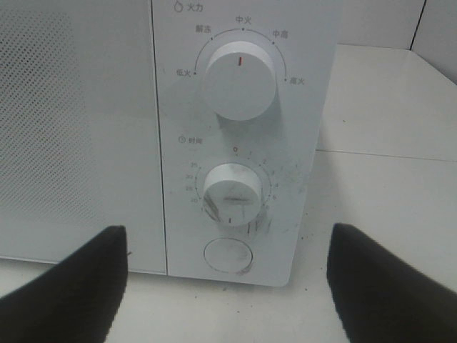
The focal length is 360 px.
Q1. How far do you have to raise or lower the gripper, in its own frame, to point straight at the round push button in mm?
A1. Down by 89 millimeters.

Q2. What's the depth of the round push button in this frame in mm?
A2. 262 millimeters.

